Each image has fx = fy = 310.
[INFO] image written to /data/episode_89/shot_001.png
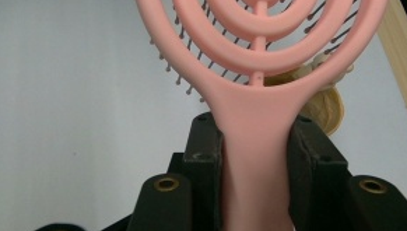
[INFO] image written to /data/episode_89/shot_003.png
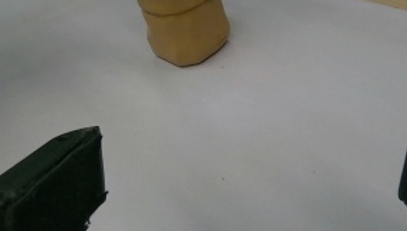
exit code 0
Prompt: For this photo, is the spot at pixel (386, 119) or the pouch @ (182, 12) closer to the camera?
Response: The spot at pixel (386, 119) and the pouch @ (182, 12) differ in depth, and the closer of them is the spot at pixel (386, 119).

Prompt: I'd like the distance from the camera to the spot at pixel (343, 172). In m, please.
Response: The spot at pixel (343, 172) is at a depth of 0.191 meters.

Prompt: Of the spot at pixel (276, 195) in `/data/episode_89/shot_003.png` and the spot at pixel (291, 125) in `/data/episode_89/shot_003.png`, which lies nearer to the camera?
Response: The nearer to the camera, of the spot at pixel (276, 195) in `/data/episode_89/shot_003.png` and the spot at pixel (291, 125) in `/data/episode_89/shot_003.png`, is the spot at pixel (276, 195) in `/data/episode_89/shot_003.png`.

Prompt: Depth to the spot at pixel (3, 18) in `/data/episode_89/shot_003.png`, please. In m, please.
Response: The spot at pixel (3, 18) in `/data/episode_89/shot_003.png` sits 0.480 meters from the camera.

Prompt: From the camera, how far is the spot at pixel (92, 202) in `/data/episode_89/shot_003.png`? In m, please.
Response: The spot at pixel (92, 202) in `/data/episode_89/shot_003.png` is at a depth of 0.084 meters.

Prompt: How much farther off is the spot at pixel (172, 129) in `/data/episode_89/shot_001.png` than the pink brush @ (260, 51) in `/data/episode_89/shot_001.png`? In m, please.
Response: The spot at pixel (172, 129) in `/data/episode_89/shot_001.png` is farther from the camera than the pink brush @ (260, 51) in `/data/episode_89/shot_001.png` by 0.200 meters.

